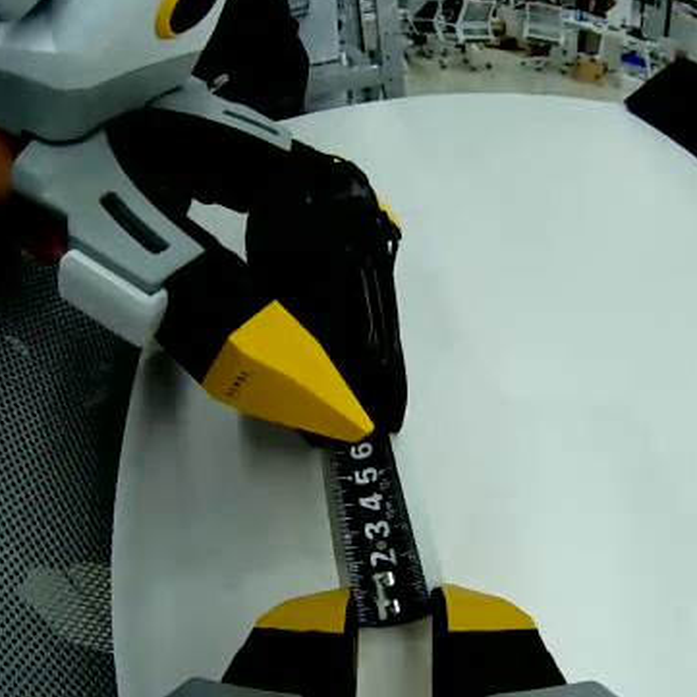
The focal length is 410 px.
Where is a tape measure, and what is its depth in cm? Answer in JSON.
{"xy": [377, 547], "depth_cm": 11.8}
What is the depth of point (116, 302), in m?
0.082
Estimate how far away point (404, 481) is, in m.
0.146
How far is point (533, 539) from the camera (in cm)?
13.0
